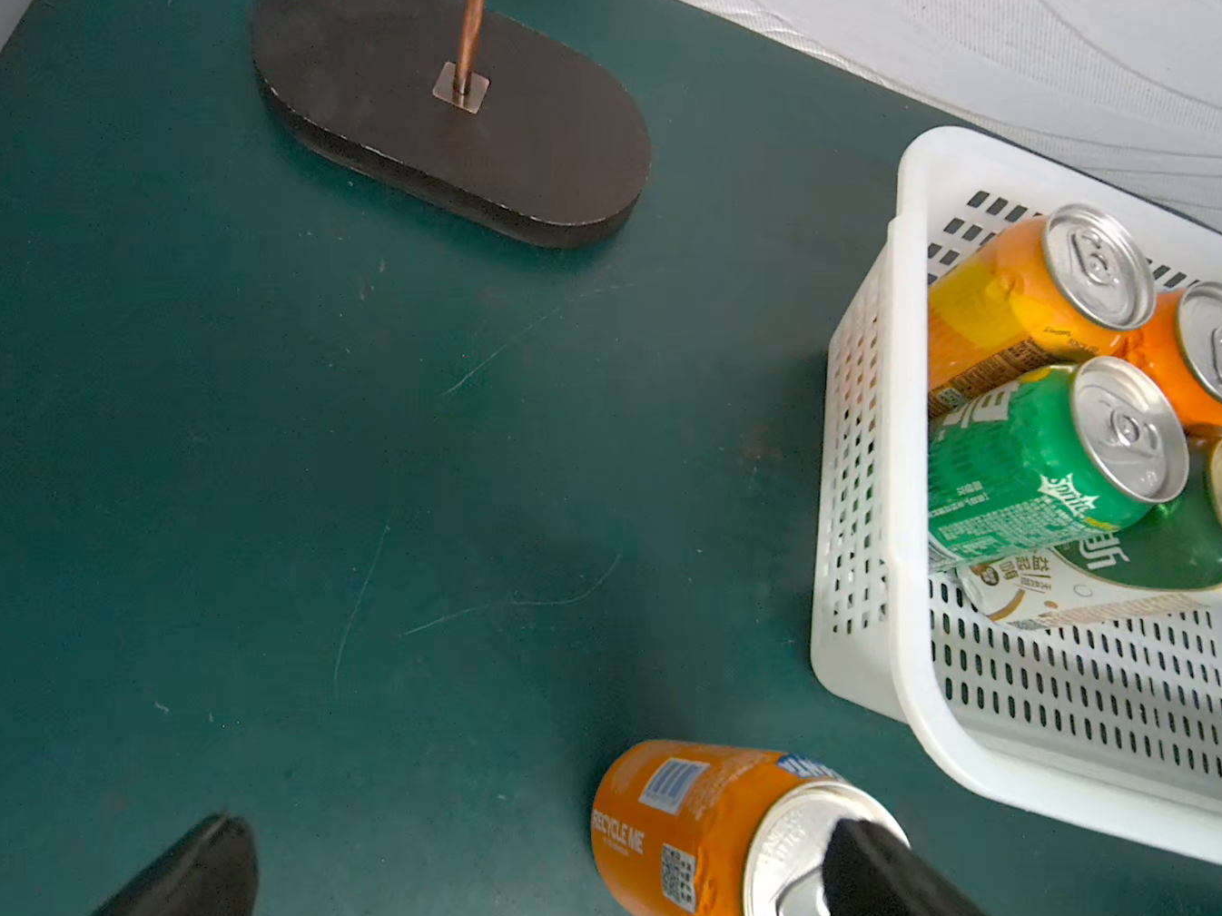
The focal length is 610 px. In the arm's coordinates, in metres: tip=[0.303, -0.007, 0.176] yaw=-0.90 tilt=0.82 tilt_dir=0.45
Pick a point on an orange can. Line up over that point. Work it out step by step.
Orange can: pixel (710, 819)
Spot straight below the gripper: (449, 778)
Gap right in the picture: about 0.064 m
Gap up in the picture: about -0.005 m
Picture right, in the arm's axes = (cos(yaw), sin(yaw)) = (cos(-0.90), sin(-0.90)) = (0.622, -0.783)
Picture up, in the arm's axes = (-sin(yaw), cos(yaw)) = (0.783, 0.622)
Move = gap right * picture right + gap up * picture up = 0.064 * (0.622, -0.783) + (-0.005) * (0.783, 0.622) = (0.036, -0.053) m
Target = tip + move = (0.303, -0.007) + (0.036, -0.053) = (0.339, -0.060) m
Distance to move = sqrt(0.036^2 + (-0.053)^2) = 0.064 m
Lined up before moving (within 0.02 m)? 0.064 >= 0.02, so no
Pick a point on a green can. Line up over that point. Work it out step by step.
Green can: pixel (1055, 460)
Spot straight below the gripper: (449, 778)
Gap right in the picture: about 0.206 m
Gap up in the picture: about 0.103 m
Picture right, in the arm's axes = (cos(yaw), sin(yaw)) = (cos(-0.90), sin(-0.90)) = (0.622, -0.783)
Picture up, in the arm's axes = (-sin(yaw), cos(yaw)) = (0.783, 0.622)
Move = gap right * picture right + gap up * picture up = 0.206 * (0.622, -0.783) + 0.103 * (0.783, 0.622) = (0.209, -0.097) m
Target = tip + move = (0.303, -0.007) + (0.209, -0.097) = (0.512, -0.104) m
Distance to move = sqrt(0.209^2 + (-0.097)^2) = 0.230 m
Lined up before moving (within 0.02 m)? 0.230 >= 0.02, so no
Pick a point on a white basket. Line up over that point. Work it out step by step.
White basket: pixel (1218, 736)
Spot straight below the gripper: (449, 778)
Gap right in the picture: about 0.420 m
Gap up in the picture: about 0.010 m
Picture right, in the arm's axes = (cos(yaw), sin(yaw)) = (cos(-0.90), sin(-0.90)) = (0.622, -0.783)
Picture up, in the arm's axes = (-sin(yaw), cos(yaw)) = (0.783, 0.622)
Move = gap right * picture right + gap up * picture up = 0.420 * (0.622, -0.783) + 0.010 * (0.783, 0.622) = (0.269, -0.323) m
Target = tip + move = (0.303, -0.007) + (0.269, -0.323) = (0.572, -0.330) m
Distance to move = sqrt(0.269^2 + (-0.323)^2) = 0.420 m
Lined up before moving (within 0.02 m)? 0.420 >= 0.02, so no
